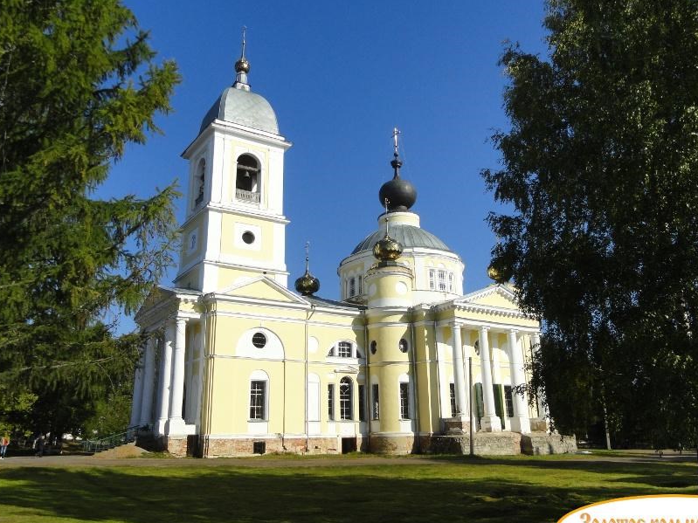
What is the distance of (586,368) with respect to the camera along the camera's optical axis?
33.2 ft

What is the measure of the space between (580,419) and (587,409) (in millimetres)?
393

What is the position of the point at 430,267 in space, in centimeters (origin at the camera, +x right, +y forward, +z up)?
(497, 3776, -36)

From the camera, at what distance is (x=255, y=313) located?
1114 inches

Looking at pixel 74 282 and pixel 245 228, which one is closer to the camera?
pixel 74 282

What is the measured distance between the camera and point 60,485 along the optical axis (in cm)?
1536

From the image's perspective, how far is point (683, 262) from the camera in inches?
339

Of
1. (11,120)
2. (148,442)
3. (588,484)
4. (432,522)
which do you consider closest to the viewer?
(11,120)

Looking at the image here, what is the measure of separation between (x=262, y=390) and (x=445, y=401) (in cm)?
913

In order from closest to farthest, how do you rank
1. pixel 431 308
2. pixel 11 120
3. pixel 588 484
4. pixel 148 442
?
pixel 11 120, pixel 588 484, pixel 148 442, pixel 431 308

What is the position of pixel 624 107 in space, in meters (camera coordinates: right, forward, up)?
(4.09, 9.06, 2.28)

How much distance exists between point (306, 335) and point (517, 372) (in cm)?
1184

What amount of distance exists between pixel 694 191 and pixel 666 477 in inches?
482

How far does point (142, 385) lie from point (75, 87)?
2458cm

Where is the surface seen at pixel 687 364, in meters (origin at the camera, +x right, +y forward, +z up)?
(4.35, 7.99, -1.32)

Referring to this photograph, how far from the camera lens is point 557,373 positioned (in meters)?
10.6

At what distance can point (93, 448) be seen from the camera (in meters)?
31.1

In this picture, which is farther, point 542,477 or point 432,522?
point 542,477

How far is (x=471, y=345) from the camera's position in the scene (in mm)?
33078

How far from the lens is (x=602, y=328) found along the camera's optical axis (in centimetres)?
988

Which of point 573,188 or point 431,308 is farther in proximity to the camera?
point 431,308

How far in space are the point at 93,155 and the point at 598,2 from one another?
326 inches

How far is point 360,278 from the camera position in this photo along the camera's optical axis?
3949 centimetres
